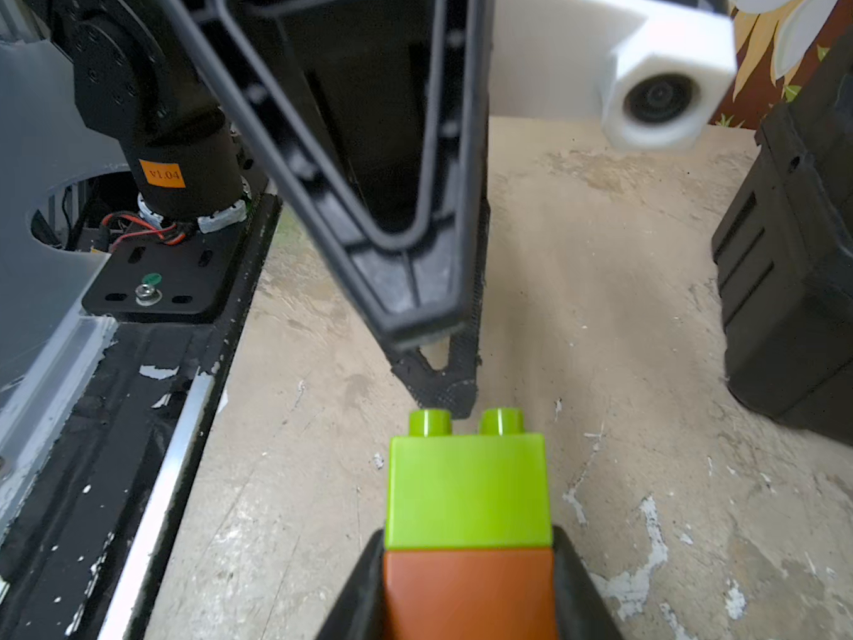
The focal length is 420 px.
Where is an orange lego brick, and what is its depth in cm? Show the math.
Position in the image: (470, 625)
Edges: (387, 617), (554, 614)
Apparent size = sqrt((554 - 387)^2 + (617 - 614)^2) = 167 px
Actual size ≈ 2.9 cm
Distance from the camera = focal length * actual size / apparent size = 420 * 2.9 / 167 = 7.3 cm
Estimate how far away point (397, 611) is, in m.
0.074
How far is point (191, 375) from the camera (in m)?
0.233
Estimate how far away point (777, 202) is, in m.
0.258
